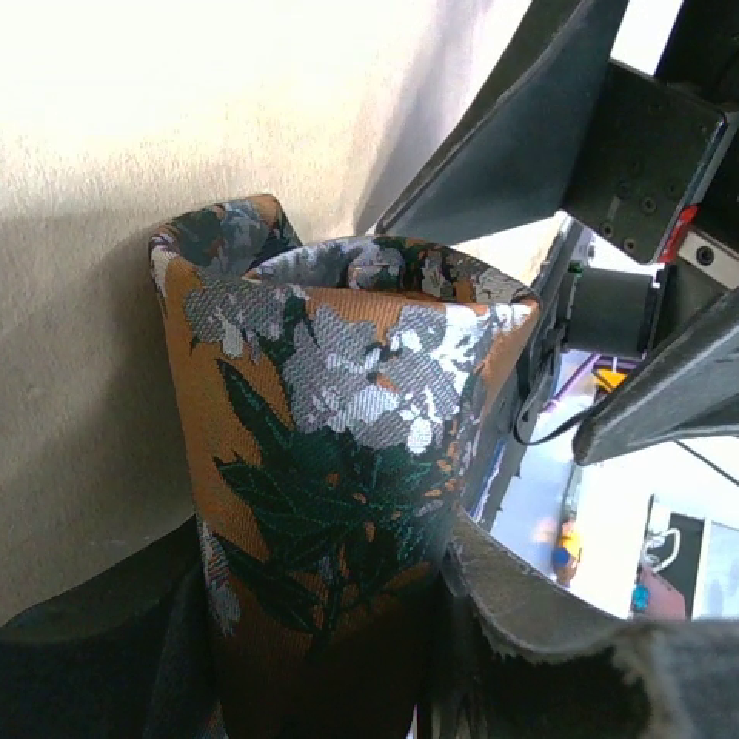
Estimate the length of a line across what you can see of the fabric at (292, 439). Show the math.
Actual size ~ 7.8 cm
Edge pixels: (218, 678), (356, 237)
Apparent size = sqrt((356 - 218)**2 + (678 - 237)**2) = 462 px
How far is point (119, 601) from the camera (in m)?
0.08
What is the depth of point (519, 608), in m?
0.08
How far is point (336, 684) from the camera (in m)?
0.10
